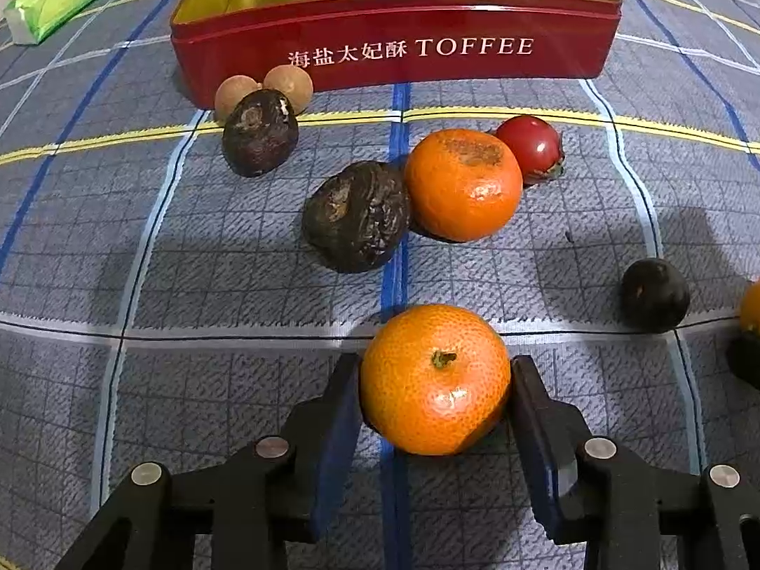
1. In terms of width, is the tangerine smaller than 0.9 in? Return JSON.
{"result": false}
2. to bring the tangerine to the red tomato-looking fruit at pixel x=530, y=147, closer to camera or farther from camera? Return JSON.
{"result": "farther"}
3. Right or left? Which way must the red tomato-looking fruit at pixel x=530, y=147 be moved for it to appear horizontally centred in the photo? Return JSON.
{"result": "left"}
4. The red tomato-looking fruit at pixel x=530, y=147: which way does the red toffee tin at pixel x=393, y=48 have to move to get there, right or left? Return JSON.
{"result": "right"}
